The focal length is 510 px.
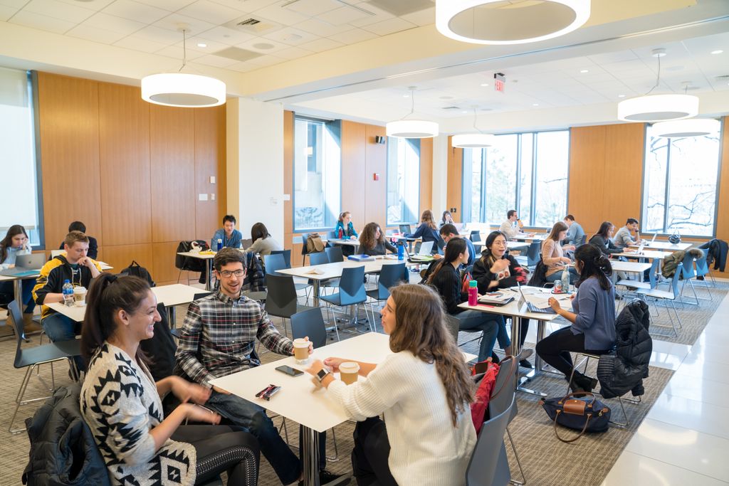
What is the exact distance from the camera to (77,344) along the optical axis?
385cm

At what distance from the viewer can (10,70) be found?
23.4 ft

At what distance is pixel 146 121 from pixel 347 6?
4382 mm

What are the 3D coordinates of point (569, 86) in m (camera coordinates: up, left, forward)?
(3.01, -3.93, 9.79)

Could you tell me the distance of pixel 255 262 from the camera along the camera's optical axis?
20.7 ft

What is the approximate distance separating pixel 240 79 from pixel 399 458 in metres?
8.35

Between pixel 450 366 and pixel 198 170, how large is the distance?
320 inches

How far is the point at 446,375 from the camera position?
202 centimetres

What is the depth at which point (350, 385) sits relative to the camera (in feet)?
7.22

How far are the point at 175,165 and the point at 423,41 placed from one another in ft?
16.0

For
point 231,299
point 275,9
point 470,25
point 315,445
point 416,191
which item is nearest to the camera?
point 315,445

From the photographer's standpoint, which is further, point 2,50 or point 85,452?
point 2,50

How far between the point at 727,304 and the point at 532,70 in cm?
490

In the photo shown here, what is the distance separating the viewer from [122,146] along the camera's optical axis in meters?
8.20

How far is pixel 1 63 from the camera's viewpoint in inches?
272

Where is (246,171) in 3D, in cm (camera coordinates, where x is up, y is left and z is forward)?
(132, 217, 938)

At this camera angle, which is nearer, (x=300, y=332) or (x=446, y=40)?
(x=300, y=332)

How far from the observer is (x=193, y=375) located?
2.74 meters

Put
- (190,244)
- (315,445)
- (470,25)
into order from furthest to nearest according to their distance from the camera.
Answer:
1. (190,244)
2. (470,25)
3. (315,445)

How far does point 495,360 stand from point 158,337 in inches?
92.7

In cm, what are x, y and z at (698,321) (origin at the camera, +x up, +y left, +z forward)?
(-107, -453, 693)

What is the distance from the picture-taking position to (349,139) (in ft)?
39.6

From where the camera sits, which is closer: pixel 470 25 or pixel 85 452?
pixel 85 452
